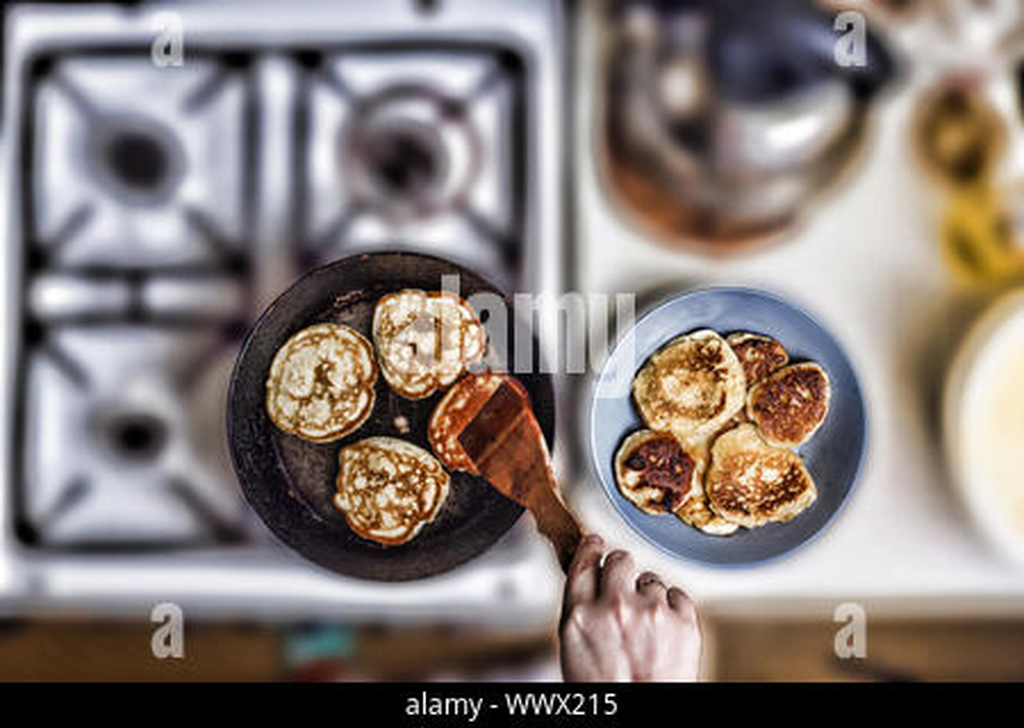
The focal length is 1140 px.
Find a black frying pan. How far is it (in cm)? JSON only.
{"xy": [312, 467], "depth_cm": 91.5}
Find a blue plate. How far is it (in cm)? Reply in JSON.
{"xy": [815, 453], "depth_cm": 89.1}
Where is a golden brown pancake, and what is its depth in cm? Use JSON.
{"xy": [321, 383], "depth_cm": 89.2}
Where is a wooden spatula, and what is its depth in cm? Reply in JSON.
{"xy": [517, 460], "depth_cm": 86.7}
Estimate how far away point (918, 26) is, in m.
0.912
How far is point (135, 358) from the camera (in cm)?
95.5
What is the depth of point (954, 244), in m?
0.932
